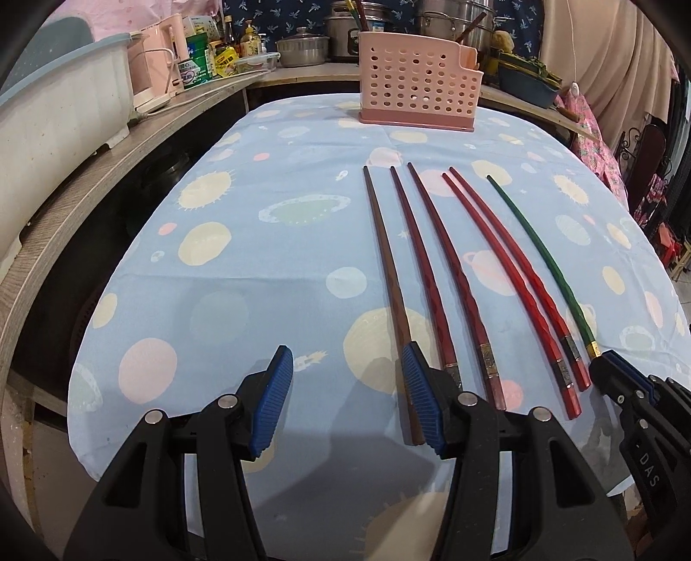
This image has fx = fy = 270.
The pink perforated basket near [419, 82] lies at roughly 28 centimeters from the camera.
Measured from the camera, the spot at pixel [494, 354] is 13 centimeters away.
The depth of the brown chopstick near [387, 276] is 16 centimeters.
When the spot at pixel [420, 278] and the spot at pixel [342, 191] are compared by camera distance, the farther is the spot at pixel [342, 191].
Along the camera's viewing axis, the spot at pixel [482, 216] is 20 centimeters out.
